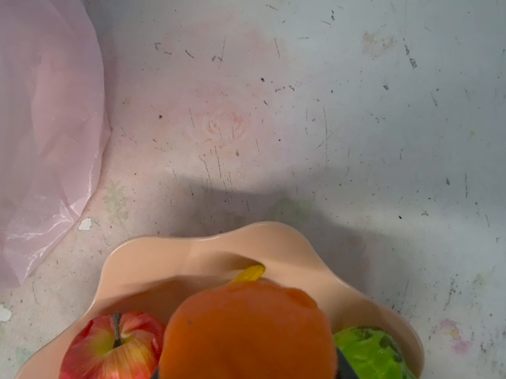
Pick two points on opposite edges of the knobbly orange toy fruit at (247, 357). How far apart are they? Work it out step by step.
Actual span ≈ 4.4 cm
Opposite edges: (161, 357), (336, 357)
Span in the image = 336 - 161 = 175 px
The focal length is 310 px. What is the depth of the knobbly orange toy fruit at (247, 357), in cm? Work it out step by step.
Depth = focal length * actual span / span in the image = 310 * 4.4 / 175 = 7.8 cm
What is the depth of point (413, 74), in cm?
27.4
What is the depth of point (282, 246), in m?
0.196
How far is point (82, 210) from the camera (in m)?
0.259
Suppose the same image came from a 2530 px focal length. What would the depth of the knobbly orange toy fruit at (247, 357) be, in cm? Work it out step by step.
Depth = focal length * actual span / span in the image = 2530 * 4.4 / 175 = 63.6 cm
